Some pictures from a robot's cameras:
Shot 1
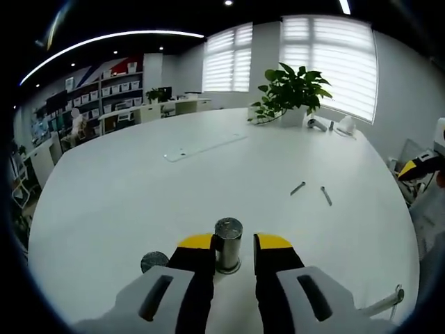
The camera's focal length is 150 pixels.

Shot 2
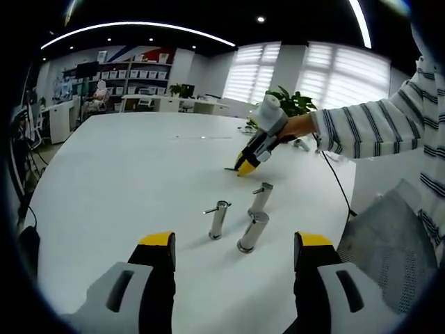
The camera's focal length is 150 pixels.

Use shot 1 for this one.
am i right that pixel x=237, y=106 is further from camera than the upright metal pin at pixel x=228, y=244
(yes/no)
yes

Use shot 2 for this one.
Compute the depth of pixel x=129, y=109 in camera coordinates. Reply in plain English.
Around 3.53 m.

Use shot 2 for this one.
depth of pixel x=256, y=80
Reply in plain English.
Depth: 3.10 m.

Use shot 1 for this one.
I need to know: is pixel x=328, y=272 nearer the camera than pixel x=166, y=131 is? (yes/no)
yes

